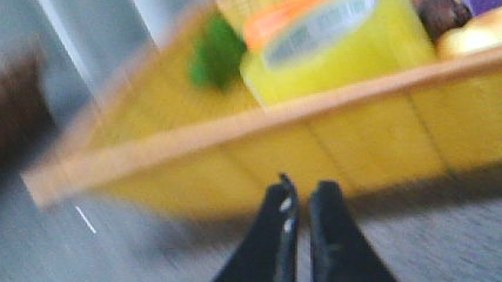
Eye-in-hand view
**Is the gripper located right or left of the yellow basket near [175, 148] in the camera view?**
right

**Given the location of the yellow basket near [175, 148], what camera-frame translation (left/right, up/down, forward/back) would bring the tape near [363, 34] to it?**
left 93 mm, then down 55 mm, then back 48 mm

